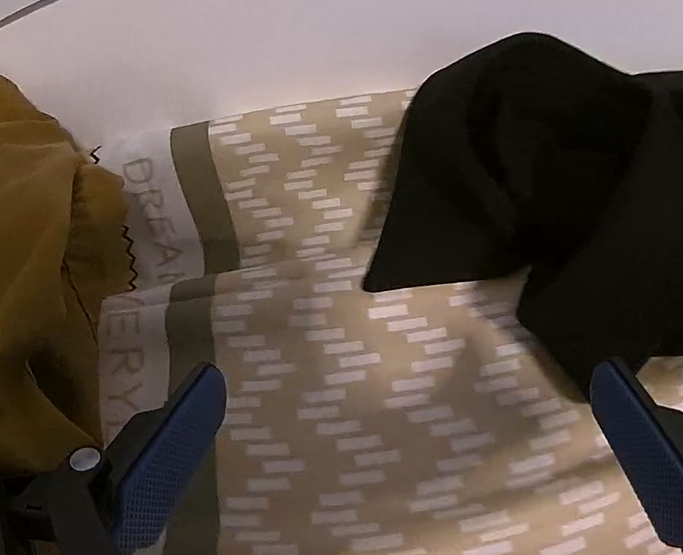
Is the distance from the camera to point (400, 73) greater than the distance to point (643, 195)?
Yes.

does point (302, 2) sit further than 10 centimeters away from the lens
Yes.

Estimate how far point (671, 386) lies from point (339, 295) in the physical scene. Answer in a sentence.
The actual distance between point (339, 295) and point (671, 386) is close to 15.0 centimeters.

What distance is there between point (338, 372) and point (400, 73)? Answer in a sentence.
Point (338, 372) and point (400, 73) are 15.0 centimeters apart.

Is point (285, 267) nearer to the camera than point (338, 372), or the other way round? Answer in a sentence.
Measured from the camera, the closer of point (338, 372) and point (285, 267) is point (338, 372).

Taking depth into account, what's the distance between point (285, 267) and point (302, 2)? Answer in a sentence.
The Euclidean distance from point (285, 267) to point (302, 2) measures 12.6 centimeters.

How far from the camera would you say point (671, 386) is? Answer in a sentence.
Along the camera's viewing axis, point (671, 386) is 14.7 centimeters out.

Check whether the distance from the camera to point (339, 295) exceeds 40 centimeters.
No.

